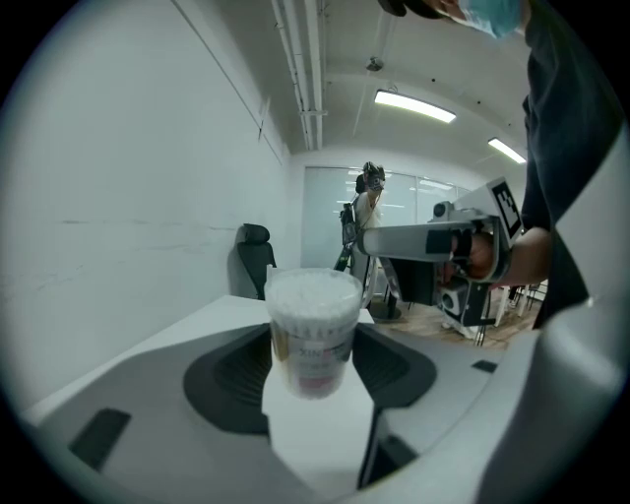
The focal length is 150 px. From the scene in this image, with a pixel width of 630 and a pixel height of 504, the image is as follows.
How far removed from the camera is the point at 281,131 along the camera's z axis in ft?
5.991

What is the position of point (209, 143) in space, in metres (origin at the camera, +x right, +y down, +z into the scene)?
(-0.610, -0.635, 0.645)

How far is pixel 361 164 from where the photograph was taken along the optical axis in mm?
2369

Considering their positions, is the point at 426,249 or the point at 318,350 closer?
the point at 318,350

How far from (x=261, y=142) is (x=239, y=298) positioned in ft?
5.063

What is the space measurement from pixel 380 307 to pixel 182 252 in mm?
2386

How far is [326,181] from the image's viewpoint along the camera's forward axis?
2463mm

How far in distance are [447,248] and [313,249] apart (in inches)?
98.71

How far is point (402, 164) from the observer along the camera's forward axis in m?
2.297

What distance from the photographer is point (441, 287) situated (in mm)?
133

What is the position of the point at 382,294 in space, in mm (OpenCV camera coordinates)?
(1227, 777, 2441)

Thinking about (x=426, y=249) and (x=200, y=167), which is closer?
(x=426, y=249)

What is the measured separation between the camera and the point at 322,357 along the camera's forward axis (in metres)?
0.069

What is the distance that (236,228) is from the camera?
1085 millimetres

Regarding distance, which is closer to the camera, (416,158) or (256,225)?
(256,225)

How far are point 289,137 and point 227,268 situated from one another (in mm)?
2592

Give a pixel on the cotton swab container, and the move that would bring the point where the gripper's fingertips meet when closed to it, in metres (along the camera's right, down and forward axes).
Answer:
[313, 324], offset (-0.008, -0.020, -0.046)

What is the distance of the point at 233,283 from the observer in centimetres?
106.7
